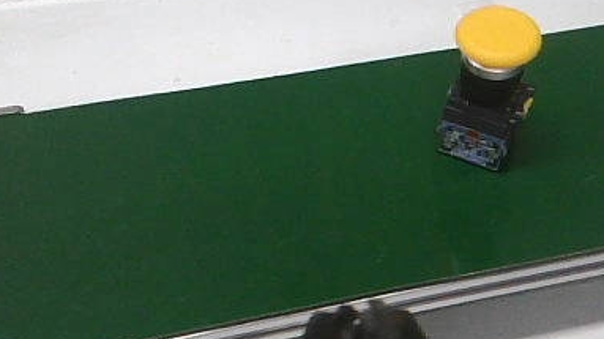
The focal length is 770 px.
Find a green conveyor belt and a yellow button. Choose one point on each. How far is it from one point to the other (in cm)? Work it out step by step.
Green conveyor belt: pixel (30, 238), depth ≈ 35.8 cm
Yellow button: pixel (495, 37), depth ≈ 32.9 cm
Gap in the image plane ≈ 22.7 cm
Depth gap = 35.8 - 32.9 = 2.9 cm
Distance = sqrt(gap in the image plane^2 + depth gap^2) = sqrt(22.7^2 + 2.9^2) = 22.9 cm
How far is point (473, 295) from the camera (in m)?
0.359
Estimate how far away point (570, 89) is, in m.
0.425
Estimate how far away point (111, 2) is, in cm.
57.7
